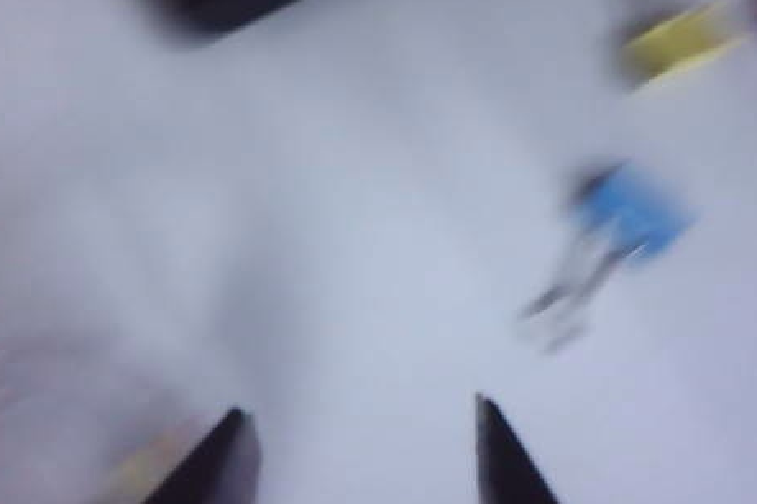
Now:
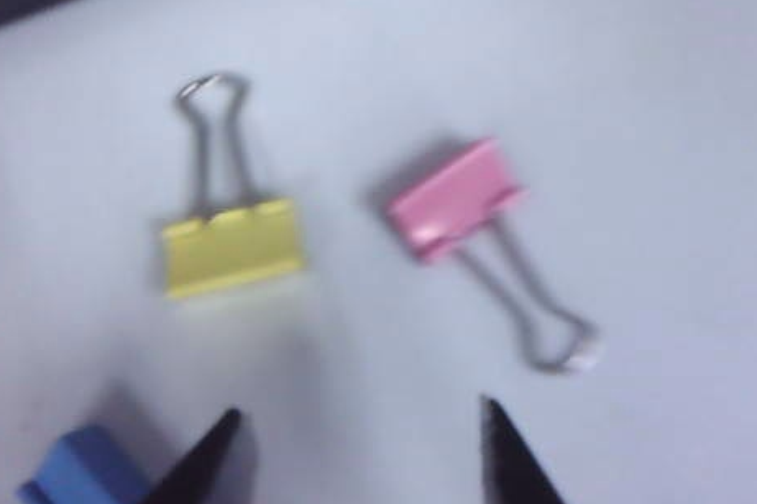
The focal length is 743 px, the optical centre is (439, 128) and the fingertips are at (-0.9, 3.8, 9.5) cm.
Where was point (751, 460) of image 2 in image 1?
out of view
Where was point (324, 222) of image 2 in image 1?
[733, 16]
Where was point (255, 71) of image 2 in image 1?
out of view
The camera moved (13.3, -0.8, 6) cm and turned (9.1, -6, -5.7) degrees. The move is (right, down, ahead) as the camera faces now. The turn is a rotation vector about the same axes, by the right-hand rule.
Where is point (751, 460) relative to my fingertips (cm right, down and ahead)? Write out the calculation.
Match in image 1: out of view, so can't triangulate
Depth by eye ≈ 13.9 cm
Right of the camera = (x - centre x) * depth / focal length = (751 - 439) * 13.9 / 743 = 5.8 cm
Down from the camera = (y - centre y) * depth / focal length = (460 - 128) * 13.9 / 743 = 6.2 cm
Offset = (right, down, depth) - fingertips = (5.8, 6.2, 13.9) - (-0.9, 3.8, 9.5) = (6.7, 2.4, 4.4) cm
Between the fingers? no
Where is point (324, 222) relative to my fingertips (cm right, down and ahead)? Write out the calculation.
Match in image 1: (733, 16)
Lens distortion: small
With the camera's turn undone = (733, 16) rotated by (-9.1, 6, 5.7) degrees = (829, 167)
Shift in x = 829 - 324 = 505 px
Pixels from centre = 829 - 439 = 390 px
Depth = (focal length * move right - pixels from centre * move ahead) / shift = (743 * 13.3 - 390 * 6) / 505 = (9881.9 - 2340) / 505 = 7541.9 / 505 = 14.9 cm
Right of the camera = (x - centre x) * depth / focal length = (324 - 439) * 14.9 / 743 = -2.3 cm
Down from the camera = (y - centre y) * depth / focal length = (222 - 128) * 14.9 / 743 = 1.9 cm
Offset = (right, down, depth) - fingertips = (-2.3, 1.9, 14.9) - (-0.9, 3.8, 9.5) = (-1.4, -1.9, 5.4) cm
Between the fingers? no
